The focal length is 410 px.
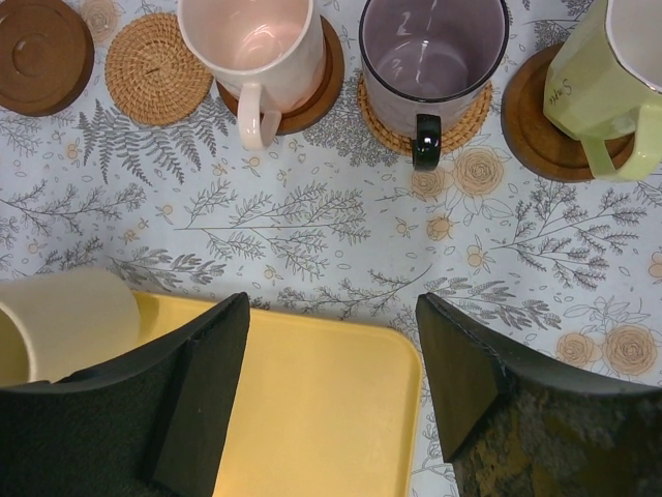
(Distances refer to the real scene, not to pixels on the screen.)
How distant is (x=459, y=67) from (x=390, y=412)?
0.279 meters

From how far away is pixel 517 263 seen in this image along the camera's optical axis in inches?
12.65

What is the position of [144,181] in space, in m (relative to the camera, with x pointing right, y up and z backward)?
(-0.169, 0.063, -0.357)

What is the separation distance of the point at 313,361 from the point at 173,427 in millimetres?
259

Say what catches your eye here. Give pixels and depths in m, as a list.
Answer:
- dark coaster (41, 52): 0.364 m
- woven coaster (157, 68): 0.352 m

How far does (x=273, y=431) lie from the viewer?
337mm

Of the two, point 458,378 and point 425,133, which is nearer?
point 458,378

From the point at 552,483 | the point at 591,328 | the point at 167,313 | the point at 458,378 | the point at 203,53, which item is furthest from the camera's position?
the point at 167,313

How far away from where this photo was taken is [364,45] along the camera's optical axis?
0.800 ft

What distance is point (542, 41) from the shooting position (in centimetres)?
32.3

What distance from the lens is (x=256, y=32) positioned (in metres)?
0.319

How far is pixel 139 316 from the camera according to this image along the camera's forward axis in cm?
31.5

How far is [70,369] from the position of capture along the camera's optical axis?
0.244m

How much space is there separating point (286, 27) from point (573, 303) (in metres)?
0.314

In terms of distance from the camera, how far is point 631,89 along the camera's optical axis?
0.690ft

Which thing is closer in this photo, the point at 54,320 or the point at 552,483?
the point at 552,483

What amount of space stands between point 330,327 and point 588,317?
0.203 metres

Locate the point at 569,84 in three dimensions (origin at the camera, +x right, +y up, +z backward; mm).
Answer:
(147, 106, -251)
